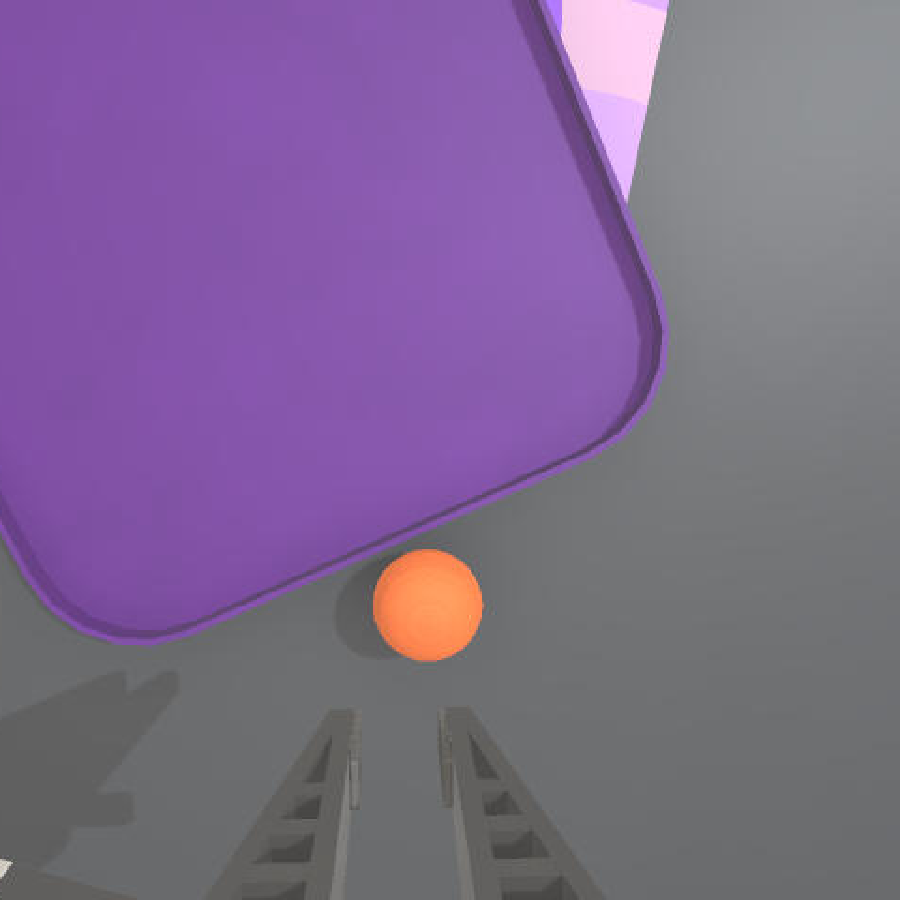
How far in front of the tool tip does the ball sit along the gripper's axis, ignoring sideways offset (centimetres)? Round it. 11 cm
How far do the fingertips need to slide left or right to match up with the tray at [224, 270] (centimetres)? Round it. 6 cm to the left
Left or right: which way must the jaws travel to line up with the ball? right
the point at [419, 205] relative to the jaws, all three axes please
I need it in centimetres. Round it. 1 cm to the right, then 11 cm up, then 15 cm forward
